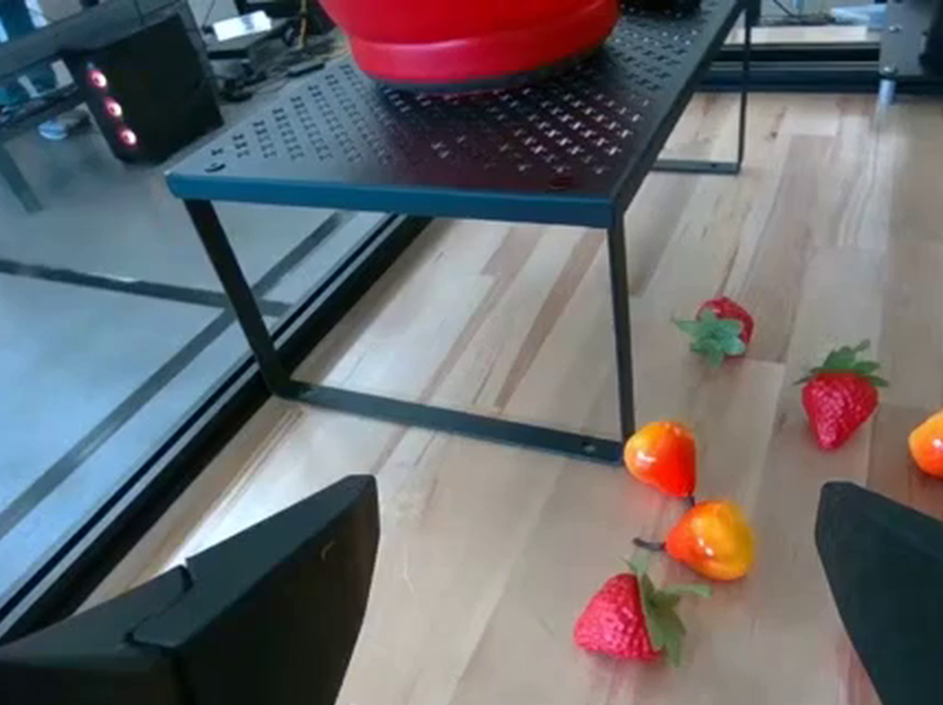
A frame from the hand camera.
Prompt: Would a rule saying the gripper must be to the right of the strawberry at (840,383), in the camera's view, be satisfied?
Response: no

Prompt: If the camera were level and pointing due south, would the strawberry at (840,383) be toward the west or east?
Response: west

